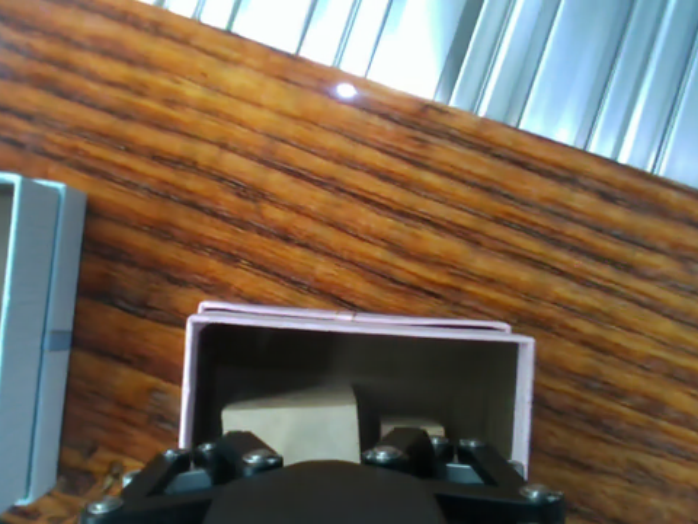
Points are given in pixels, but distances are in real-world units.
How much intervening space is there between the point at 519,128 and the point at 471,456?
0.762ft

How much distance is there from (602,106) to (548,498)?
0.275 metres

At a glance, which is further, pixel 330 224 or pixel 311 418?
pixel 330 224

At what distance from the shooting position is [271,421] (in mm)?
272

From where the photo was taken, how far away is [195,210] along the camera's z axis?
13.36 inches

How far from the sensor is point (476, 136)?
34.6 centimetres

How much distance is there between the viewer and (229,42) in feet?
1.126

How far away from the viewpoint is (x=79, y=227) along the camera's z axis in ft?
1.068

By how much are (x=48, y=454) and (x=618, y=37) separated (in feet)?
1.182

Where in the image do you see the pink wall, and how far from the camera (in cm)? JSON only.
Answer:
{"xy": [359, 326], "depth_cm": 26.4}

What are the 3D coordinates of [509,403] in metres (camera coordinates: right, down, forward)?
(0.070, 0.061, 0.287)

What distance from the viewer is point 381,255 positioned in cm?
34.2

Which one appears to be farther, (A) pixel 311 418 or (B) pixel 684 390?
(B) pixel 684 390

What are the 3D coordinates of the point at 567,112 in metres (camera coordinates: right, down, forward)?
(0.116, -0.079, 0.351)

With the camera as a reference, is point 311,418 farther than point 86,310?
No

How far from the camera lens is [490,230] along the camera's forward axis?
0.344 meters

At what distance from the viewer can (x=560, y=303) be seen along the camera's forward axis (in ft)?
1.128

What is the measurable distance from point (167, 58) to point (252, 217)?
0.094m
